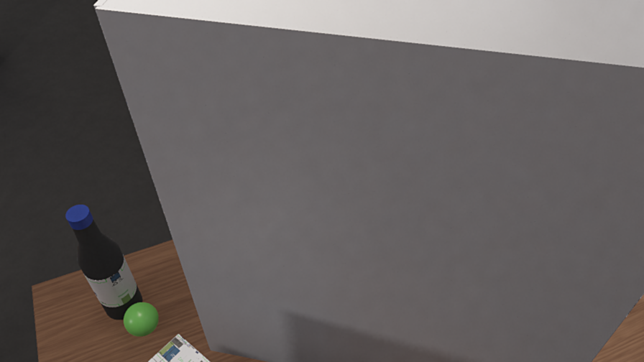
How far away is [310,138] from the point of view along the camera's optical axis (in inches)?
19.18

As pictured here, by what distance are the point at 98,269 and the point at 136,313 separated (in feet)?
0.320

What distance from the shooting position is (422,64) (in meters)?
0.409

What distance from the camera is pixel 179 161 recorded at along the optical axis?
0.547 metres

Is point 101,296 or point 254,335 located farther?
point 101,296

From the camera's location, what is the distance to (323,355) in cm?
78.9

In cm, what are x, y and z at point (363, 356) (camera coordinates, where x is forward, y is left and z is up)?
(76.5, -5.7, -24.1)

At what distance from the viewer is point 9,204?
227.2 cm

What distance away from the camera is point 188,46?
1.450 feet

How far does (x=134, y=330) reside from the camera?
84.1cm

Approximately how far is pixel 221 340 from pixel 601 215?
557 millimetres

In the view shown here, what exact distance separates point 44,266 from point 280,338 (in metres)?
1.609

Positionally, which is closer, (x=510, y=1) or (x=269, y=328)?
(x=510, y=1)

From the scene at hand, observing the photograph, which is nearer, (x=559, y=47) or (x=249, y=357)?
(x=559, y=47)

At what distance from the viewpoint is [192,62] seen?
0.453 m

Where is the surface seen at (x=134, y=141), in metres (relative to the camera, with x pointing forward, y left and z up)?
(2.521, 0.845, 0.177)

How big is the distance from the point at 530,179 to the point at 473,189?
0.158 ft
